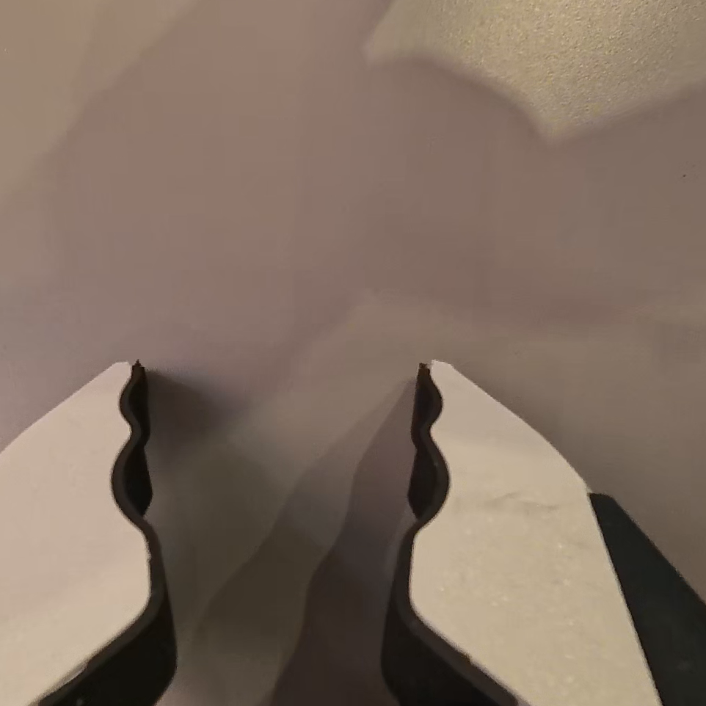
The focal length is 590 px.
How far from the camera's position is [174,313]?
0.14m

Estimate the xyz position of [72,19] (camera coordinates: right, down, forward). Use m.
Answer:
(-0.076, -0.087, 0.160)

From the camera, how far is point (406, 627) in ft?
0.22

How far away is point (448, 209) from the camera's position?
16.0 centimetres

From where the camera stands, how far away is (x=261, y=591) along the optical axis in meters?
0.13

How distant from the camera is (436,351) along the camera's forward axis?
151mm

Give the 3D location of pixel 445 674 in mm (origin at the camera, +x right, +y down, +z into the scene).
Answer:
(10, 37, 65)

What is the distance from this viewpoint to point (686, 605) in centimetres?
7.5

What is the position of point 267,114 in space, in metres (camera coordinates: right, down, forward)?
(-0.024, -0.060, 0.160)

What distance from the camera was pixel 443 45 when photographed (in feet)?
0.56

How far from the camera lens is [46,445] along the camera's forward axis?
0.09 m

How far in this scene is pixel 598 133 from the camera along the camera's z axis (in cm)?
17.0
